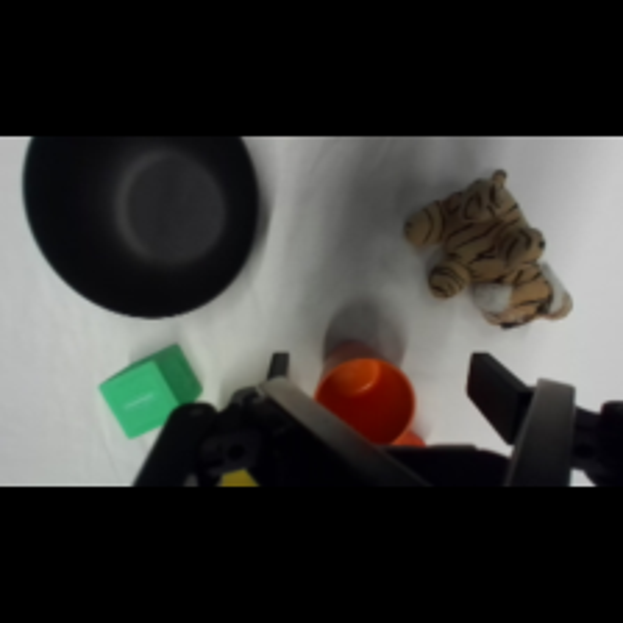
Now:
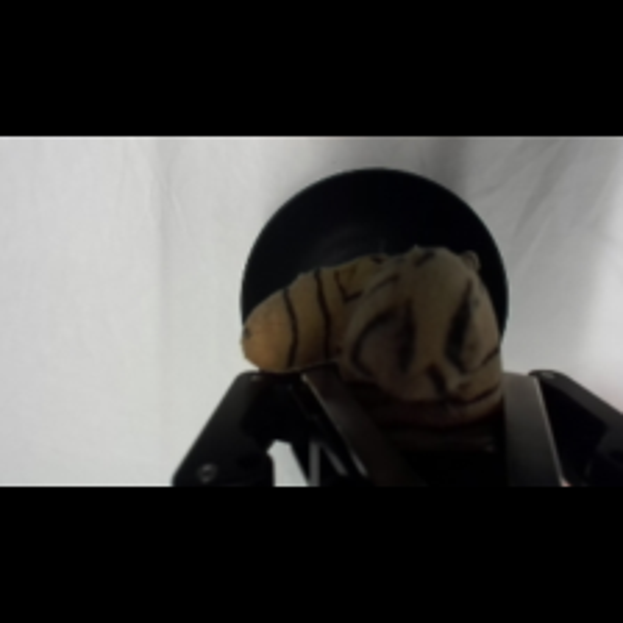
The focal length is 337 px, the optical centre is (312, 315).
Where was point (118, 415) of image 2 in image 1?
out of view
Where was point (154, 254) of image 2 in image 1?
out of view
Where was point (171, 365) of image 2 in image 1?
out of view
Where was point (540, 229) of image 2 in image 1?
[331, 172]
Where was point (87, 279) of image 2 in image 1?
out of view
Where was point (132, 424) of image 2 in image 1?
out of view
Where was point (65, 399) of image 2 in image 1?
out of view
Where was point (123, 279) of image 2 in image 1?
out of view
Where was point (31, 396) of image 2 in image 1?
out of view
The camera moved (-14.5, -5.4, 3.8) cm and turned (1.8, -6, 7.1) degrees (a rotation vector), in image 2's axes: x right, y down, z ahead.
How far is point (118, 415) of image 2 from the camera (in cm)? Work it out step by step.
Match in image 1: out of view, so can't triangulate
Depth by eye ≈ 32.1 cm
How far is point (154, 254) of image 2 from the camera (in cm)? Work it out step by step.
Match in image 1: out of view, so can't triangulate
Depth by eye ≈ 29.3 cm
